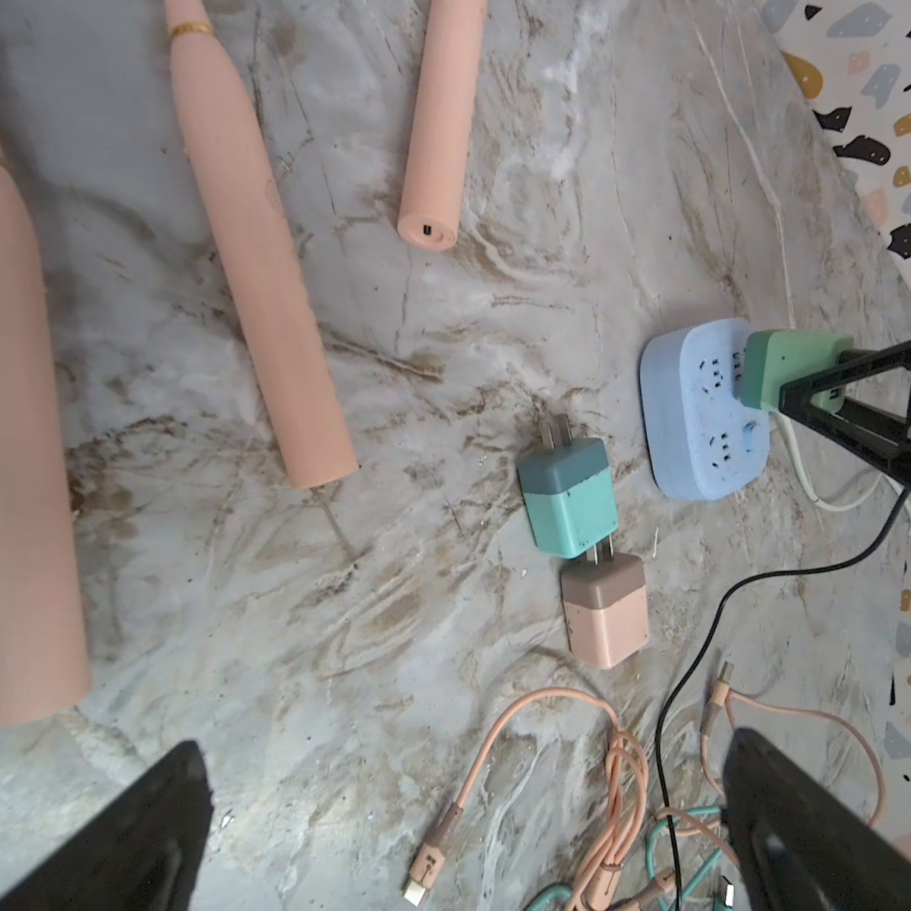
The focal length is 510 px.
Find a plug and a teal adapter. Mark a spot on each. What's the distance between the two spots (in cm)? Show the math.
Plug: at (606, 596), depth ≈ 25.2 cm
Teal adapter: at (565, 476), depth ≈ 23.5 cm
Offset in the image plane ≈ 6.0 cm
Depth offset = 25.2 - 23.5 = 1.7 cm
Total distance = sqrt(offset in the image plane^2 + depth offset^2) = sqrt(6.0^2 + 1.7^2) = 6.2 cm
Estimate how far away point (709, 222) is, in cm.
35.2
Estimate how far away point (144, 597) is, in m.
0.162
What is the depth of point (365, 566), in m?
0.206
